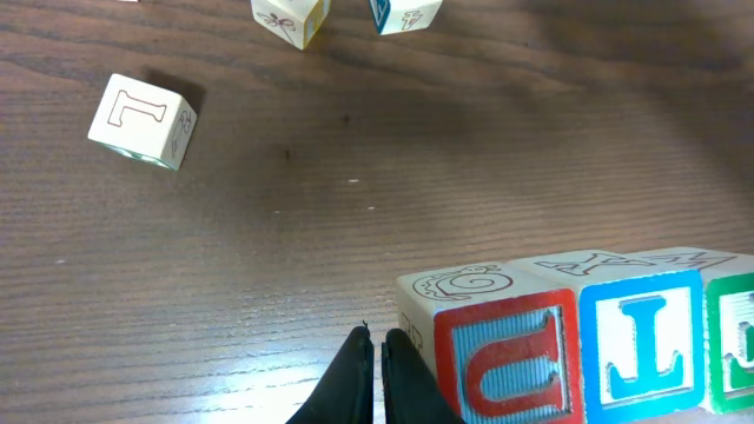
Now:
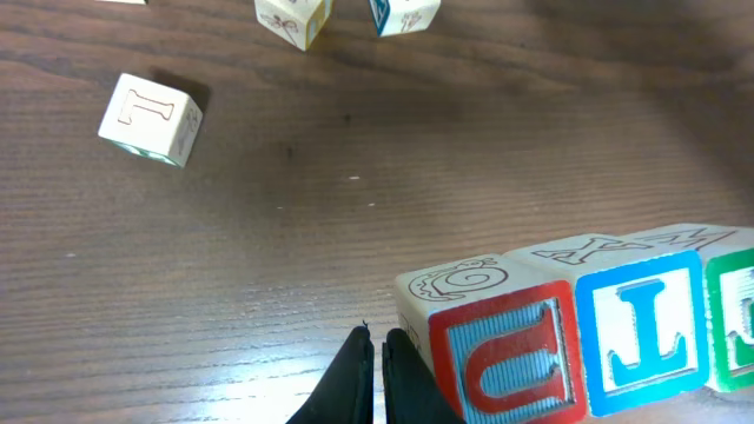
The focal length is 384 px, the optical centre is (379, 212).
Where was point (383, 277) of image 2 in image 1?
[383, 283]
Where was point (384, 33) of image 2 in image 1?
[384, 32]
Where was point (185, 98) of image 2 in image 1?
[178, 99]
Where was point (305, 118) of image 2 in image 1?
[303, 119]
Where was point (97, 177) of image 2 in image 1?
[88, 180]
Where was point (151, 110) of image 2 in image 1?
[142, 111]
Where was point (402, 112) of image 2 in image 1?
[402, 113]
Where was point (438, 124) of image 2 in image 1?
[440, 125]
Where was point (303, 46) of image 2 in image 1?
[300, 45]
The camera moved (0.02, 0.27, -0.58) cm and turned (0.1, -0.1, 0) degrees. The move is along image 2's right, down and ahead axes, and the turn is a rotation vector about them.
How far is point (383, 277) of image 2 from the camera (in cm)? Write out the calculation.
Same point in image 1: (383, 283)
Lens distortion: small
Corrected for the turn = (383, 283) rotated by (-0.1, 0.1, 0) degrees = (384, 284)
Shift in y = 284 - 277 = 7 px, too small to triangulate
Estimated depth ≈ 21.5 cm
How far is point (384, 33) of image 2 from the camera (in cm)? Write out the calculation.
Same point in image 1: (384, 32)
Lens distortion: small
Corrected for the turn = (384, 32) rotated by (-0.1, 0.1, 0) degrees = (385, 33)
Shift in x = 385 - 384 = 1 px, too small to triangulate
Estimated depth ≈ 22.4 cm
